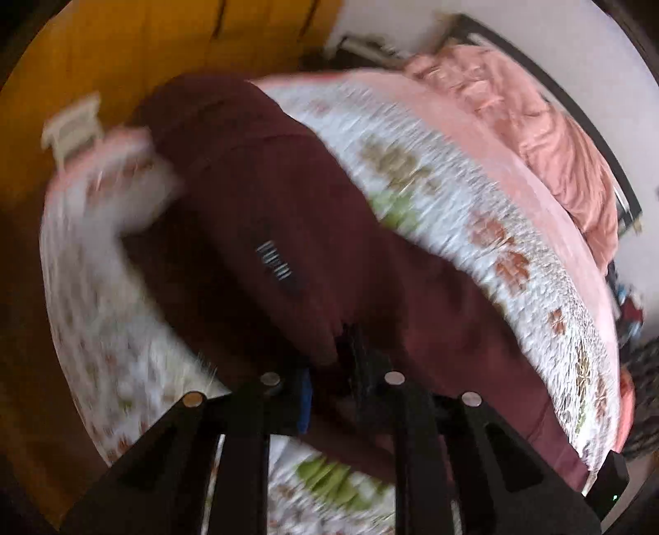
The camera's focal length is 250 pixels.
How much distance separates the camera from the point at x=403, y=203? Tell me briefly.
The depth of the point at x=403, y=203 is 11.9 inches.

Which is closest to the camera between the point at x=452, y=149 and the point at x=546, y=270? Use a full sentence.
Comparing how far the point at x=452, y=149 and the point at x=546, y=270 are from the camera, the nearer is the point at x=546, y=270.

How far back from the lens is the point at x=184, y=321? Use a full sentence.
By my estimate, the point at x=184, y=321 is 6.0 inches from the camera.

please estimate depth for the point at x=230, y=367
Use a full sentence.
The point at x=230, y=367 appears at a camera distance of 5.9 inches.

